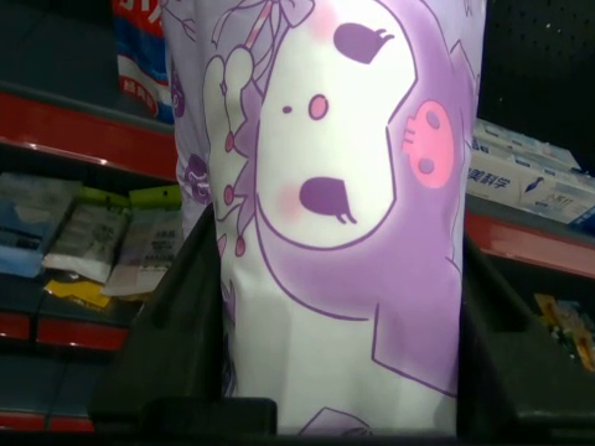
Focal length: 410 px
[request] Is the spot at (11, 71) at a shallower depth than the spot at (517, 171)? True or false?
[reply] True
[request] Need depth of the spot at (581, 250) from the camera. Measure in inches.
[reply] 21
[request] The spot at (563, 187) vs the spot at (84, 269): is the first one nearer the camera? True or false?
[reply] True
[request] Is the spot at (531, 172) nearer than 10 inches to the camera or not? True or false?
[reply] False
[request] How far is the spot at (513, 239) from me, looking through this camera in inches?
[reply] 20
